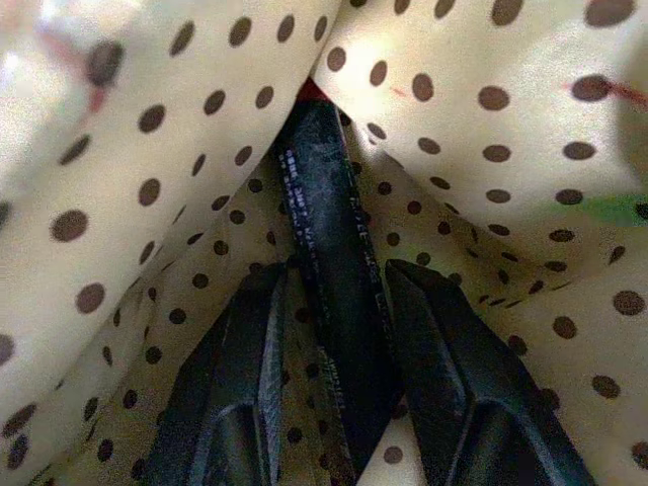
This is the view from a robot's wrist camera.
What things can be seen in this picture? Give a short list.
Polka-dot fabric, a long black item with pale print, two black gripper fingers.

The dark marker near 324,204 is how far from the camera (cm)?
Approximately 9.5 centimetres

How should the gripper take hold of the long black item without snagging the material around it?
Close gently on its sides, clear of the folds.

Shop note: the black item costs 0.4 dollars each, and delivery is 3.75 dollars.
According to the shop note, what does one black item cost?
0.4 dollars

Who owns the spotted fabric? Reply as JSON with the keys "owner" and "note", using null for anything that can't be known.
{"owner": null, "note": "The photo can't show who owns the fabric."}

